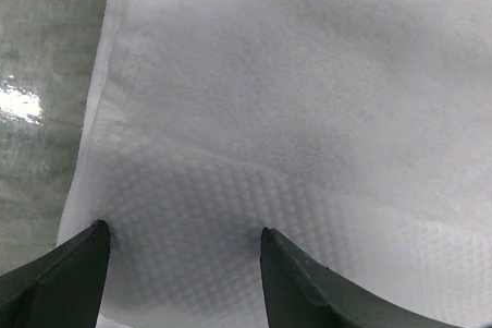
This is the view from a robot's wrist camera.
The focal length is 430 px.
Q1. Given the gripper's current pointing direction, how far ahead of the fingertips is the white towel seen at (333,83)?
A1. 3 cm.

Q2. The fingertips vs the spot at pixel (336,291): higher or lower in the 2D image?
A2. Higher.

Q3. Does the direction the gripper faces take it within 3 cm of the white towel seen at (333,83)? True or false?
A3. False.

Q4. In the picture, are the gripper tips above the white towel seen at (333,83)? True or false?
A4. False.

